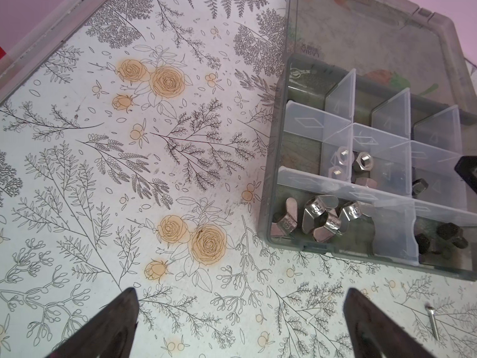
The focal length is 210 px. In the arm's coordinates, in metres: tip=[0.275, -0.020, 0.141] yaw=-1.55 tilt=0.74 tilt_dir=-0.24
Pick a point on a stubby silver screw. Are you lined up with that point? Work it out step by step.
Stubby silver screw: at (429, 308)
Going straight down, the gripper lands at: (215, 260)
Error right in the picture ≈ 0.262 m
Error up in the picture ≈ -0.059 m
Picture right, in the arm's axes = (cos(yaw), sin(yaw)) = (cos(-1.55), sin(-1.55)) = (0.021, -1.000)
Picture up, in the arm's axes = (-sin(yaw), cos(yaw)) = (1.000, 0.021)
Move = error right * picture right + error up * picture up = 0.262 * (0.021, -1.000) + (-0.059) * (1.000, 0.021) = (-0.053, -0.263) m
New position = tip + move = (0.275, -0.020) + (-0.053, -0.263) = (0.222, -0.283) m
Length of the move = sqrt((-0.053)^2 + (-0.263)^2) = 0.268 m
Lined up (within 0.02 m)? 0.268 >= 0.02, so no
